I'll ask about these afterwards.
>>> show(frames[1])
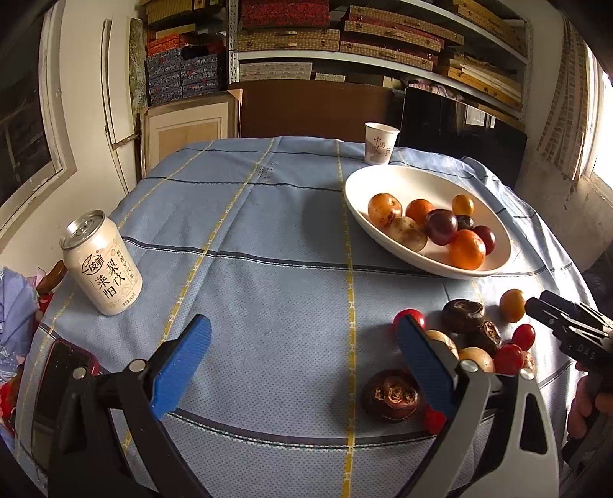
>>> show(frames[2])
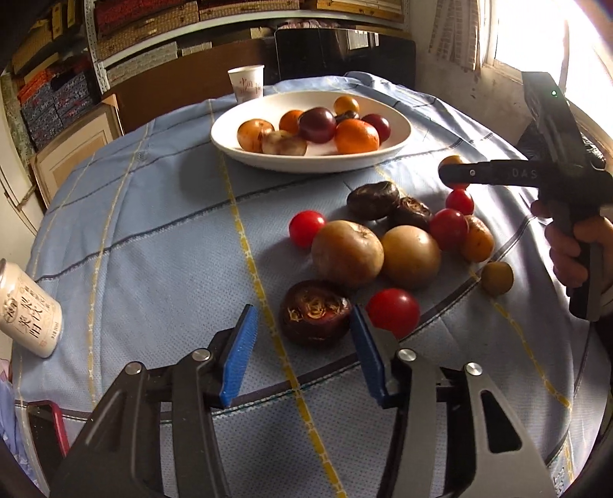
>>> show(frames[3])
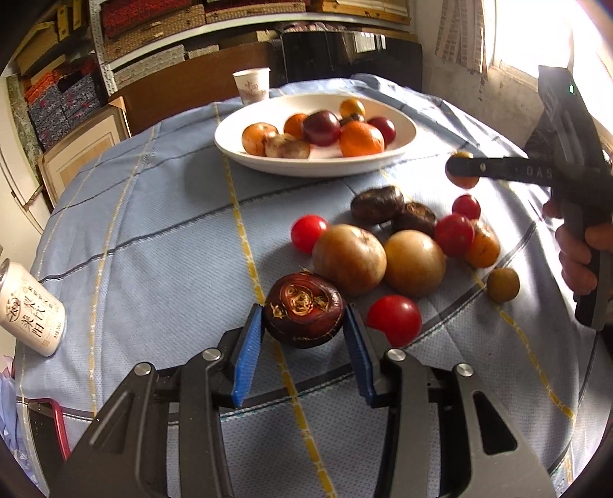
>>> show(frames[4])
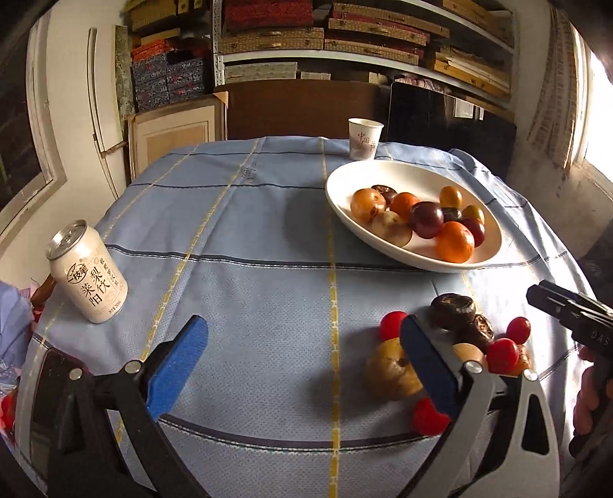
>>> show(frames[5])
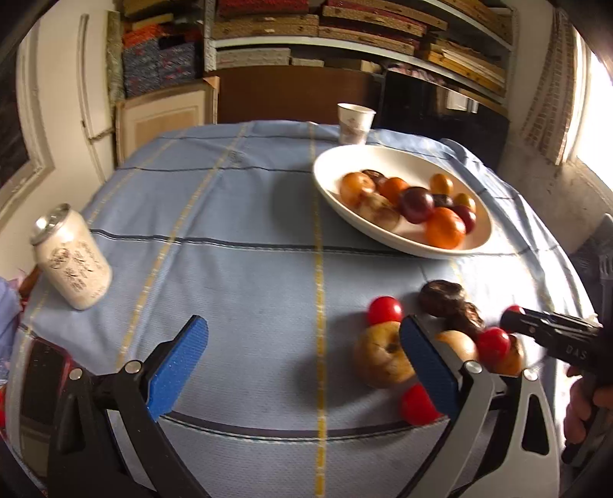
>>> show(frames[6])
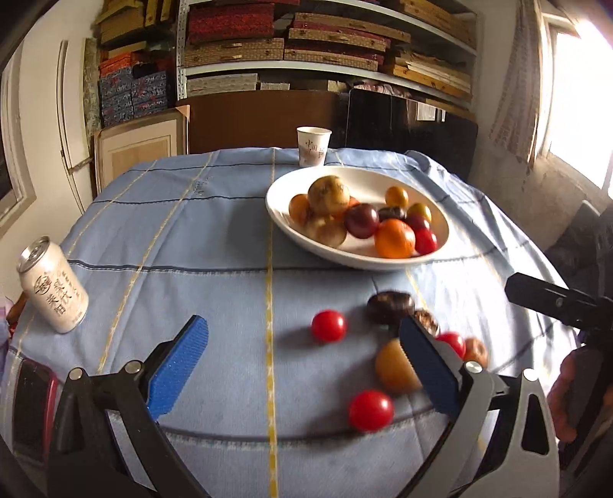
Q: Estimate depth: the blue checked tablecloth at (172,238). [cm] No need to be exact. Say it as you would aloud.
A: Twenty-seven centimetres
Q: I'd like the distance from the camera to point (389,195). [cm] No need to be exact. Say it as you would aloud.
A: Thirty-four centimetres
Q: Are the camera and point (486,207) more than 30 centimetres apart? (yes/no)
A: Yes
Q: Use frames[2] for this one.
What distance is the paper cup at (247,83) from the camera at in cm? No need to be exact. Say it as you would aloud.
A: Thirty-five centimetres
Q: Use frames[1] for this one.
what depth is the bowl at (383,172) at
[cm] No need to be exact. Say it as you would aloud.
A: Thirty-six centimetres
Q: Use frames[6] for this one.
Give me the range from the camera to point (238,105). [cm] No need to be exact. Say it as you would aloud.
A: One hundred four centimetres
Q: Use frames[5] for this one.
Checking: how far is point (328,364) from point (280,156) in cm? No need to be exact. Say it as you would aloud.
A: Thirty-four centimetres
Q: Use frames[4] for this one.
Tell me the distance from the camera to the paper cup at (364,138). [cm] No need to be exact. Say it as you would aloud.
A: Forty-one centimetres
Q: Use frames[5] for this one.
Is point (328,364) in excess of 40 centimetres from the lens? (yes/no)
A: No
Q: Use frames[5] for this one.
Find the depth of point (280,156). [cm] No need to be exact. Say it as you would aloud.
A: Thirty-eight centimetres
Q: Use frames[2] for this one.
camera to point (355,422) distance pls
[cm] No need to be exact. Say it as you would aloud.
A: Ten centimetres
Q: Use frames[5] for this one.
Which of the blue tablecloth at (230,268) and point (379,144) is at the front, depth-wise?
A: The blue tablecloth at (230,268)
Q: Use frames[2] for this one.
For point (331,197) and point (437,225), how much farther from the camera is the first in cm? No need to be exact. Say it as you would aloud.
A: Seven centimetres
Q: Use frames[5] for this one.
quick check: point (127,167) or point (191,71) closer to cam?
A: Point (127,167)
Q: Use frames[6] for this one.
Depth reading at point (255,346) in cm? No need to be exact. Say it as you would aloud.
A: Eighteen centimetres
